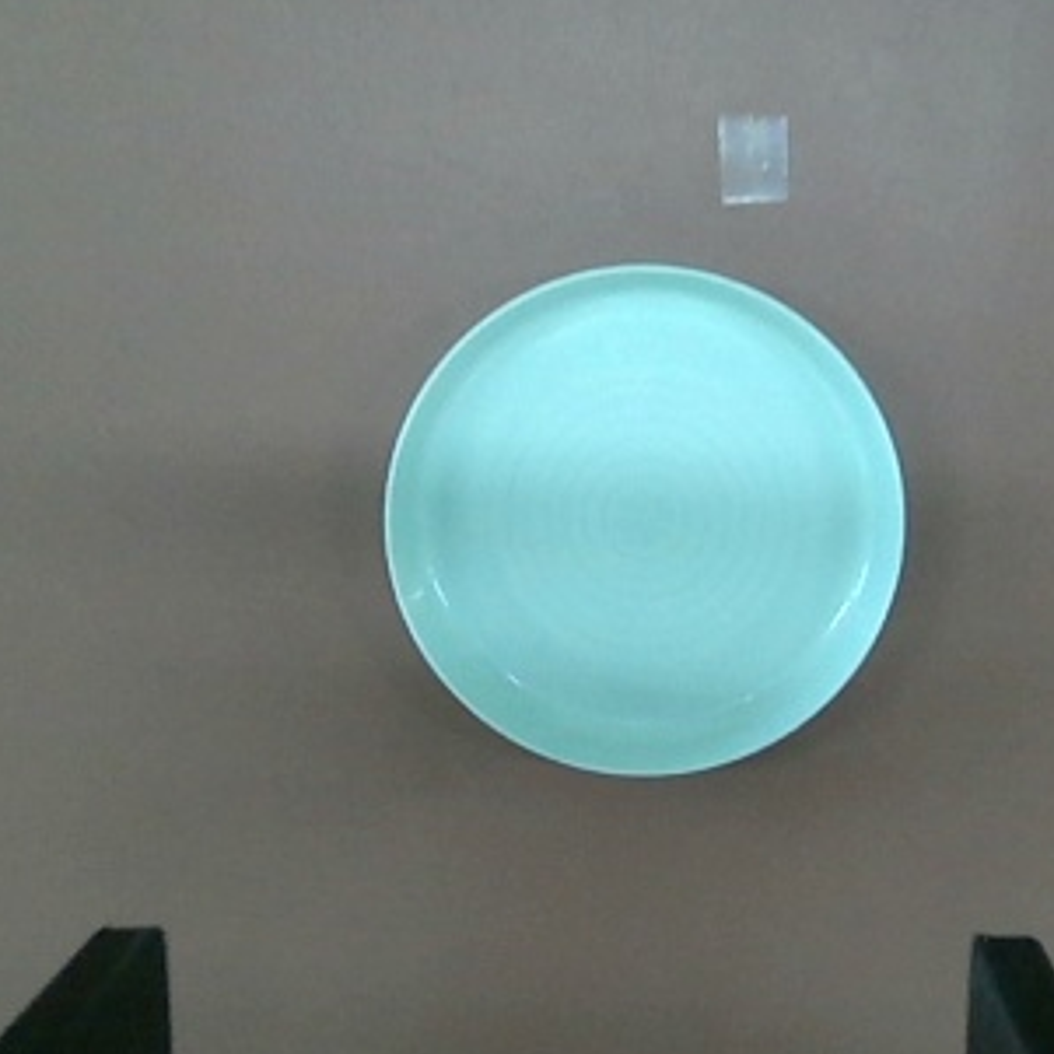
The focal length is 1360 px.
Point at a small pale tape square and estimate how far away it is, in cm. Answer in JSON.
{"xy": [754, 155], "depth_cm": 48.1}
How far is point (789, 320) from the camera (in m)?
0.475
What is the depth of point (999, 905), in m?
0.520
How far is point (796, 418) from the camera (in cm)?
49.1
